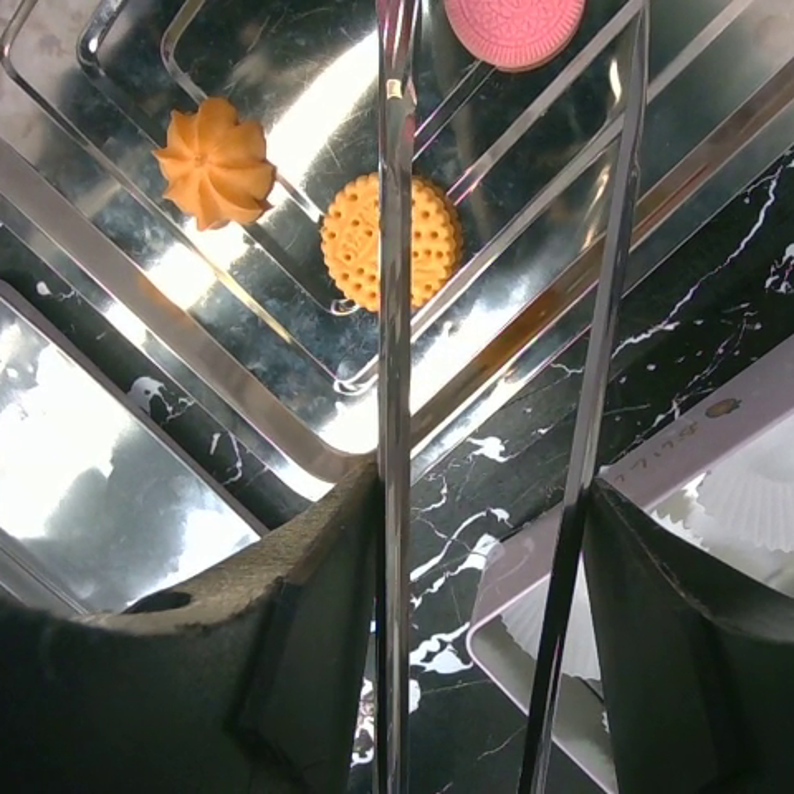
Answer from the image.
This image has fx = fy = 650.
Is the orange flower-shaped biscuit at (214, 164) less wide than 6 centimetres? Answer yes or no.
yes
the spot where the orange flower-shaped biscuit at (214, 164) is: what camera-relative move (left/right, up/down, forward/back) gets the pink cookie at (515, 33) there? (Unit: centimeters)
left 10.3 centimetres, down 3.5 centimetres, forward 1.8 centimetres
Which direction, right or left, would a robot push the round orange cookie at (349, 224) to get it to the pink cookie at (515, 33)?
right
In image coordinates, must the round orange cookie at (349, 224) move up or down to reach the pink cookie at (515, 33)?
up
